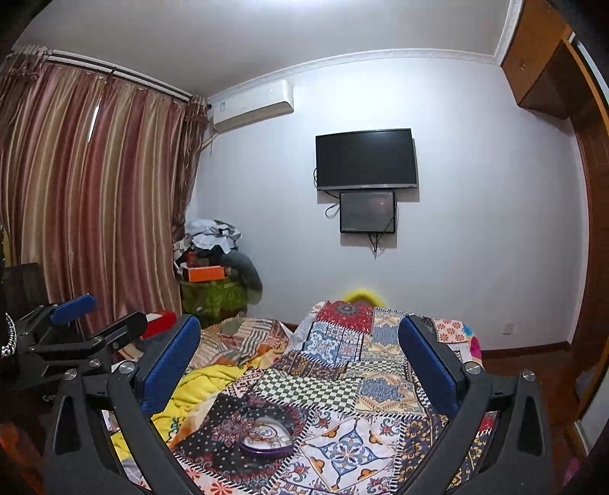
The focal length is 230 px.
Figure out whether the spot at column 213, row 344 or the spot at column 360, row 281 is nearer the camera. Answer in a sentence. The spot at column 213, row 344 is closer to the camera.
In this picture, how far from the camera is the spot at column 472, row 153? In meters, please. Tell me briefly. 1.24 m, roughly.
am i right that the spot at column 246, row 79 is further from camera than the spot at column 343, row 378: Yes
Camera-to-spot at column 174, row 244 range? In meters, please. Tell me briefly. That's 2.01 m.
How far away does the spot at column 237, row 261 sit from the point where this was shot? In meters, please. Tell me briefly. Somewhere near 1.83 m.
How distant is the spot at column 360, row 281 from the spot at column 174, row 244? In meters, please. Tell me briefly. Best guess: 1.68 m.
